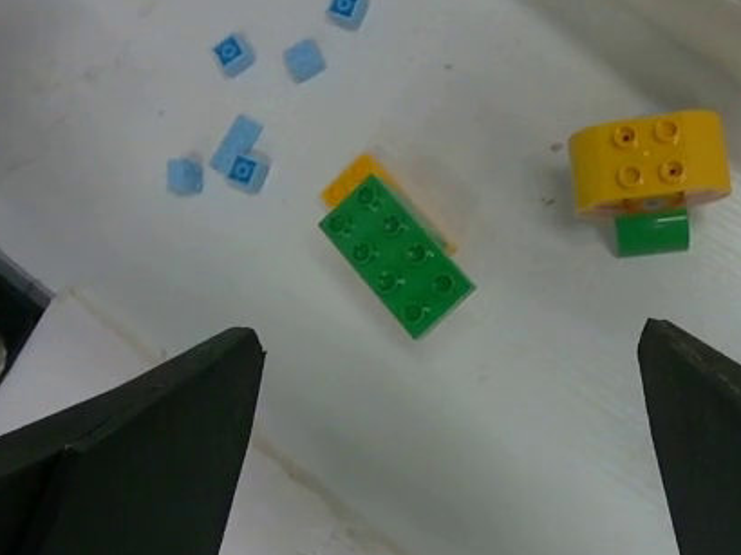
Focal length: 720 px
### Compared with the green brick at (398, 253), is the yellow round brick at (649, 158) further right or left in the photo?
right

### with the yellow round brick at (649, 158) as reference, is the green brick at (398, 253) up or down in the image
down

